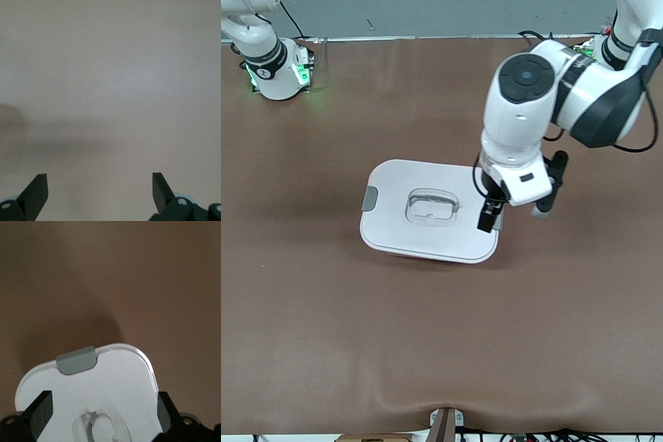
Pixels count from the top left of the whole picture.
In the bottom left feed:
Determine the physical width of the clip located at (x=76, y=360).
Answer: 3.6 cm
I'm curious how long the clip located at (x=76, y=360) is.
Answer: 6.5 cm
camera to the lid located at (x=114, y=378) distance pls
Answer: 29.9 cm
